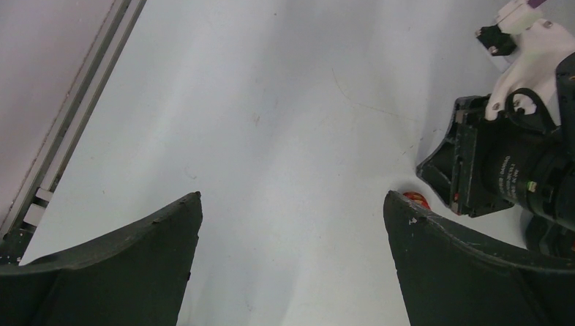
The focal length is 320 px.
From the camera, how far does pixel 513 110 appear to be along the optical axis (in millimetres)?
226

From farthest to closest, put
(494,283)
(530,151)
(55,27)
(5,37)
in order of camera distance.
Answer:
(55,27)
(5,37)
(530,151)
(494,283)

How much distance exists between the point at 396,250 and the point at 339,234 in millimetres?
224

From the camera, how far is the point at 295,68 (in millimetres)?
362

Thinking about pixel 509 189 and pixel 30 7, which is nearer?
pixel 509 189

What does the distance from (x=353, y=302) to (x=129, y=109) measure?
0.327m

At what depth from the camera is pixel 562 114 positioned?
0.523 ft

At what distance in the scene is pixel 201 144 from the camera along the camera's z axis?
0.351 meters

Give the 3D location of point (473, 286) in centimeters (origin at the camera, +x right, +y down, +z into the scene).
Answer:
(4.4, 2.9, 7.4)

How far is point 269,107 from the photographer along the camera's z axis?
357 mm

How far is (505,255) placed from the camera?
2.82 inches

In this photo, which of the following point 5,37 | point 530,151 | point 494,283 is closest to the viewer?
point 494,283

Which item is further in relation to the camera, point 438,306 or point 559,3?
point 559,3

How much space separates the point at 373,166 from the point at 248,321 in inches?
8.54

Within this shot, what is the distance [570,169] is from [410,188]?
6.89 inches

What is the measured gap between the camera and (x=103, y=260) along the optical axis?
75mm

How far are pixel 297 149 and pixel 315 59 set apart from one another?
4.23 inches

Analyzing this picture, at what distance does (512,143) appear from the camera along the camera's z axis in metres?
0.224

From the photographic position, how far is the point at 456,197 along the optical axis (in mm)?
267

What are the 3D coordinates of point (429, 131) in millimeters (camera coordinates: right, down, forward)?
(165, -37, 361)

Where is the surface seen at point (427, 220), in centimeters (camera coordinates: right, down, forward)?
(4.6, 1.9, 10.2)

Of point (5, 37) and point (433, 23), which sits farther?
point (433, 23)

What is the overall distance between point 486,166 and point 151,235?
0.799ft
